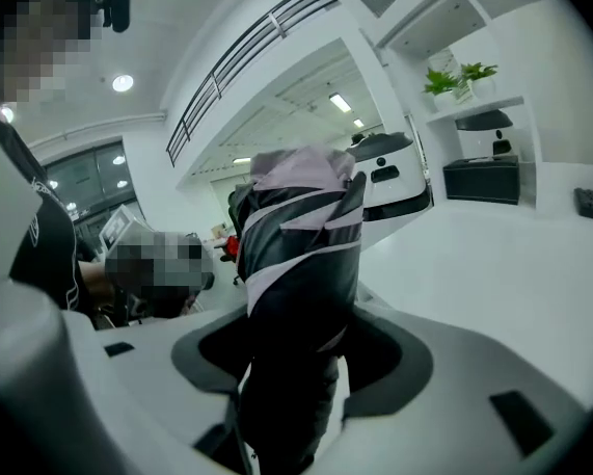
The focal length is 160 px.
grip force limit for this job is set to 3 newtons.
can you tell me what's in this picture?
a wide-angle gripper view of a folded black and pale striped umbrella in a bright white office, with a white desk, shelves with potted plants, and blurred-out people on the left.

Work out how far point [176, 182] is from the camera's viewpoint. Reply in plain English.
3.623 metres from the camera.

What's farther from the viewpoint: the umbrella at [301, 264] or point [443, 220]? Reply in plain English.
Point [443, 220] is farther.

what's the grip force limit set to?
3 newtons

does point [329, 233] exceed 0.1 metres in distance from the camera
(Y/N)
N

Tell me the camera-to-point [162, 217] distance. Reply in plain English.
The camera is 3.408 metres from point [162, 217].

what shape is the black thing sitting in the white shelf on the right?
boxy, roughly rectangular

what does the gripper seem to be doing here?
it seems to be gripping or handling a folded umbrella near a white desk.

